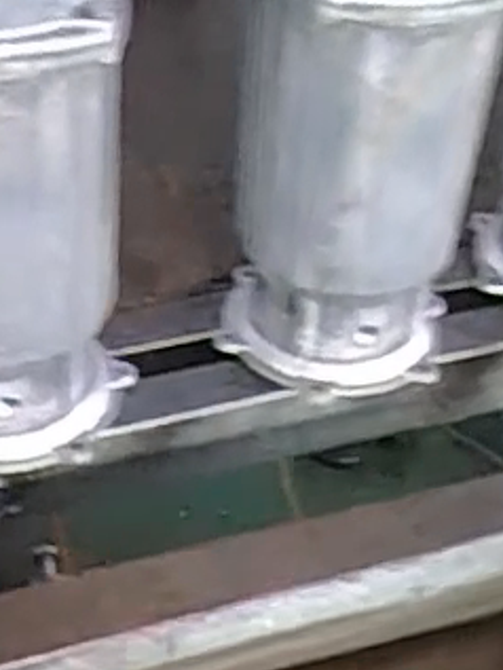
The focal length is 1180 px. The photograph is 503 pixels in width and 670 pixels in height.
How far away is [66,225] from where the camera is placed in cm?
53.1

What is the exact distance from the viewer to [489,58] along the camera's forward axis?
570mm

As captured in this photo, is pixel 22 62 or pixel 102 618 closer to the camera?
pixel 22 62

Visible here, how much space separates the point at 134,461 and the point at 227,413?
2.34 inches

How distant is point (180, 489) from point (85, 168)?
0.782 feet

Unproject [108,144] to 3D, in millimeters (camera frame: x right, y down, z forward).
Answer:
(-62, -82, 525)

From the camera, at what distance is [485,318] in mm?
740

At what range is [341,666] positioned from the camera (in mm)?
635

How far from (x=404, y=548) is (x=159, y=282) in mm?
240

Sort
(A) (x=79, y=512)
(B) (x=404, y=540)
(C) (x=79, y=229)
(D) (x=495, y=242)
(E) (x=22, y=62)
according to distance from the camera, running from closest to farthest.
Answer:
1. (E) (x=22, y=62)
2. (C) (x=79, y=229)
3. (B) (x=404, y=540)
4. (A) (x=79, y=512)
5. (D) (x=495, y=242)

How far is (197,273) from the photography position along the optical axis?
752mm

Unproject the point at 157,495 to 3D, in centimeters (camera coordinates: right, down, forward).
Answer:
(-5.5, 9.4, 68.7)

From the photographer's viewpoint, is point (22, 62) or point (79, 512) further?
point (79, 512)

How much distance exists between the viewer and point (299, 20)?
546 millimetres

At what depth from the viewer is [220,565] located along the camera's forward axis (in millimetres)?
581

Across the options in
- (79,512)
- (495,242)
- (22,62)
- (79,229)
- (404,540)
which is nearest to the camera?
(22,62)

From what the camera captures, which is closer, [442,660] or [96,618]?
[96,618]

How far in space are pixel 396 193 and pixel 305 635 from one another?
0.230 metres

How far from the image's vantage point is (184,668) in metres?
0.584

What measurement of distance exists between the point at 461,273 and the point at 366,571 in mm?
258

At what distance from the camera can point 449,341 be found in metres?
0.729

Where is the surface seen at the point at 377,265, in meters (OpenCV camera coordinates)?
(0.065, -0.035, 0.620)

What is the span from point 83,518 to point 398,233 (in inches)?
9.53
